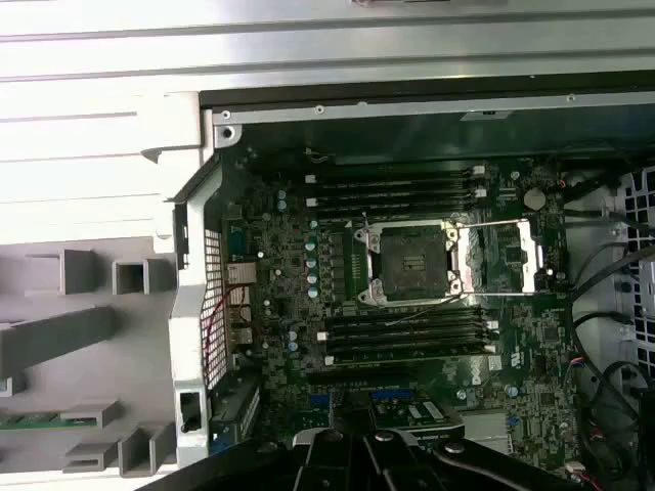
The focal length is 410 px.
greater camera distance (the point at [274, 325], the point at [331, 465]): The point at [274, 325]
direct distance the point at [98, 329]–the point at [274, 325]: 15.5 centimeters
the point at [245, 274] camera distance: 33.1 centimeters
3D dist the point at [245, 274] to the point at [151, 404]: 15.9 centimeters
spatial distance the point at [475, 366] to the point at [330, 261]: 16.1 centimeters
